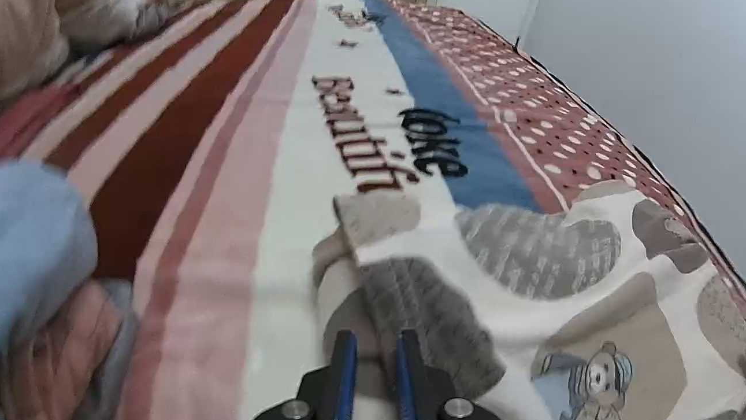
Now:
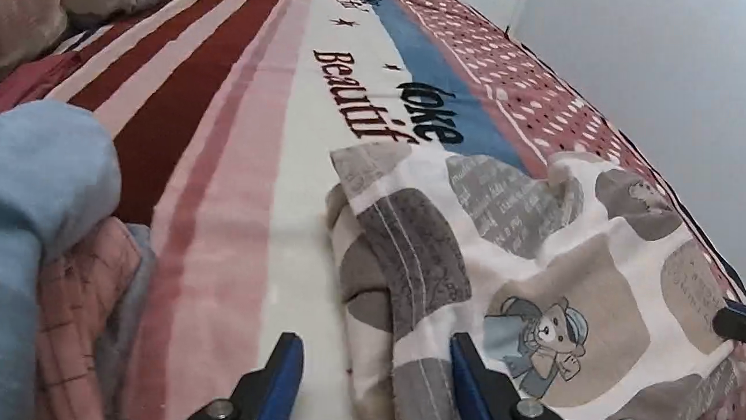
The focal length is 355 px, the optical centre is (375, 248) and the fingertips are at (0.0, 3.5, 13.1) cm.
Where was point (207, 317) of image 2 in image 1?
[188, 384]
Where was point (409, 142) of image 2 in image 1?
[409, 180]
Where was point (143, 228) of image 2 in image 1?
[126, 285]
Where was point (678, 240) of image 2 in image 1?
[709, 272]
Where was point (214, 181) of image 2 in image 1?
[199, 232]
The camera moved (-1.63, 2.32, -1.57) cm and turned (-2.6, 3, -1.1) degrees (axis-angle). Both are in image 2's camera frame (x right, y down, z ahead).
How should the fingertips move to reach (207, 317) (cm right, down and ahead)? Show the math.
In image 1: (188, 384)
Lens distortion: too large to triangulate
Estimated depth ≈ 15.7 cm
Right of the camera ≈ -8.2 cm
Down from the camera ≈ 3.4 cm
Offset = (right, down, depth) - fingertips = (-8.2, 3.4, 15.7) - (0.0, 3.5, 13.1) = (-8.2, -0.1, 2.6) cm
If I closed now, would that point be between the fingertips? no
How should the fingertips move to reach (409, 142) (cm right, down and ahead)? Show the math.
In image 1: (409, 180)
Lens distortion: too large to triangulate
Estimated depth ≈ 29.9 cm
Right of the camera ≈ 3.0 cm
Down from the camera ≈ -9.3 cm
Offset = (right, down, depth) - fingertips = (3.0, -9.3, 29.9) - (0.0, 3.5, 13.1) = (3.0, -12.8, 16.8) cm
If I closed now, would that point be between the fingertips? no
